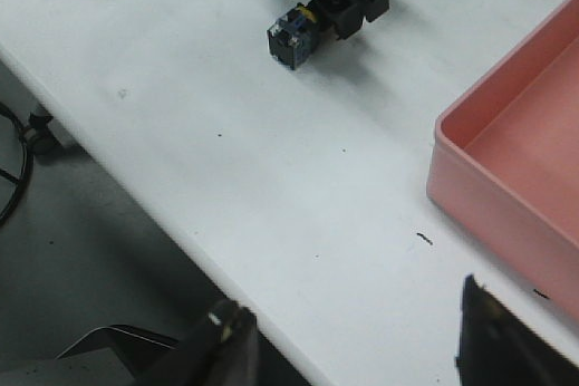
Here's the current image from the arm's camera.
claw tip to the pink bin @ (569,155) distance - 0.406 m
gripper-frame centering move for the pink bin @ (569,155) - 0.186 m right, then 0.070 m down
